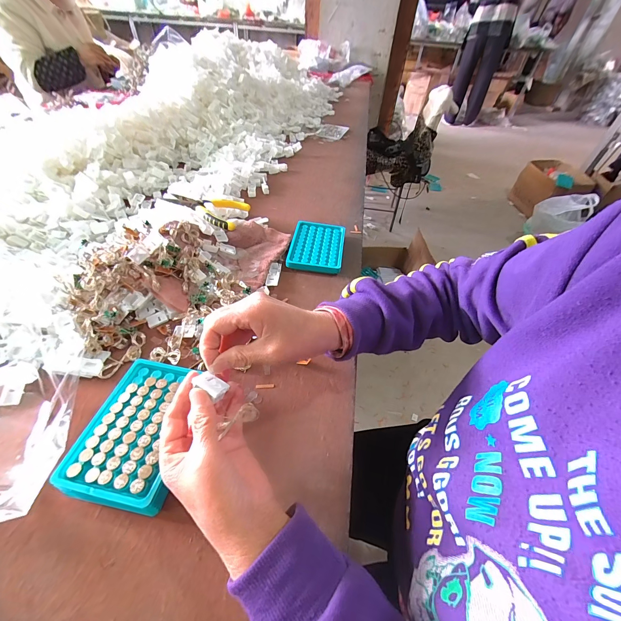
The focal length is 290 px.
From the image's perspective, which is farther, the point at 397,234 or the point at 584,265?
the point at 397,234

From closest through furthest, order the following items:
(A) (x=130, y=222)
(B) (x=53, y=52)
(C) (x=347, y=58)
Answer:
(A) (x=130, y=222), (B) (x=53, y=52), (C) (x=347, y=58)

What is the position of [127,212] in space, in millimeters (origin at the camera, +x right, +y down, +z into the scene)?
(-387, -208, 610)

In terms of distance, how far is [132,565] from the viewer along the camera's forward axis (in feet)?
0.80

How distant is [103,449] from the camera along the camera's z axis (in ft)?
0.88

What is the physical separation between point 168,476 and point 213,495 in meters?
0.04

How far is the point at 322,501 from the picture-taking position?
279mm

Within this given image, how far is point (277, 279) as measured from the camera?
0.48 meters

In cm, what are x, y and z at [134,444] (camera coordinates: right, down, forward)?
(-16.8, 12.8, 27.5)

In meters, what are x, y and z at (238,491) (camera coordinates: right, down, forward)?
(-0.054, 0.135, 0.215)

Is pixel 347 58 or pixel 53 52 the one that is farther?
pixel 347 58

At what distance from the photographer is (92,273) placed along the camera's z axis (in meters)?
0.39

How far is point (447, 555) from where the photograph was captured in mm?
224

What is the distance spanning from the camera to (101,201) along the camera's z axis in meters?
0.60

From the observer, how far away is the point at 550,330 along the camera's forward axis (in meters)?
0.21

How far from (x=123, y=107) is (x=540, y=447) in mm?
1031

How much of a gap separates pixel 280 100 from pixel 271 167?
18.23 inches

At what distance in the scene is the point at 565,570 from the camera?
0.14 meters

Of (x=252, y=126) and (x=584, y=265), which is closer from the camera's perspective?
(x=584, y=265)

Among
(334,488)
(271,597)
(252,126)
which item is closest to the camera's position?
(271,597)

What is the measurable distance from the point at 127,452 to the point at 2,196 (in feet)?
1.99

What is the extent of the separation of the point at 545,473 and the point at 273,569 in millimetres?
187

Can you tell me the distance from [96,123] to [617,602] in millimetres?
1021
